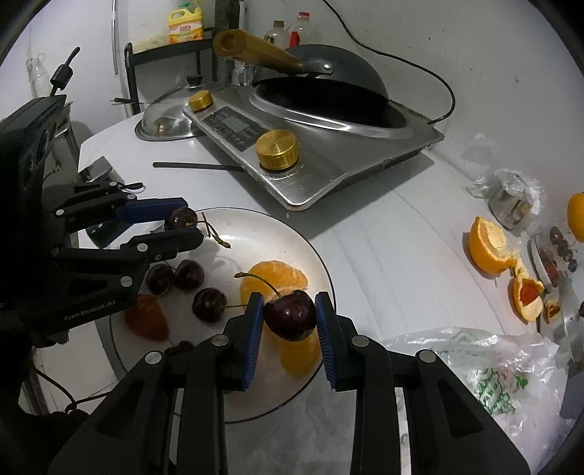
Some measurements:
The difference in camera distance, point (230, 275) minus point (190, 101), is -8.8 cm.
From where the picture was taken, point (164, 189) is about 27.5 cm away.
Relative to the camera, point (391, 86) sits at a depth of 43.6 cm.
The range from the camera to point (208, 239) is 21.4 cm.
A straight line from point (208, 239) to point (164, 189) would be 13.2 cm long.
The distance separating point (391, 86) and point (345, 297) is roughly 54.7 cm.
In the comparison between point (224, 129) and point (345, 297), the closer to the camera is point (345, 297).
